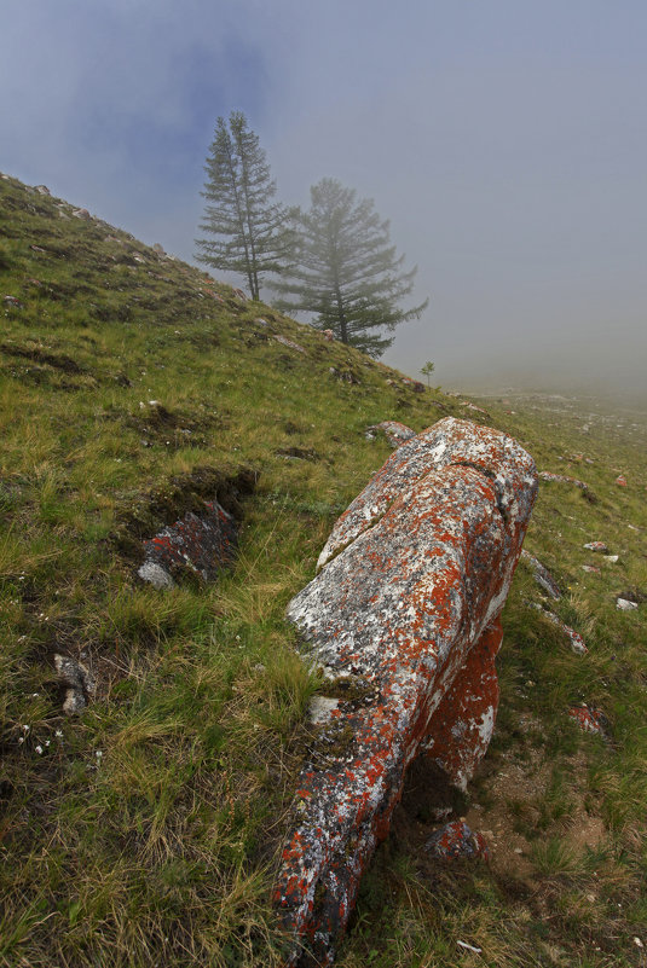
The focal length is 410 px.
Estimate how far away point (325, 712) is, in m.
2.95
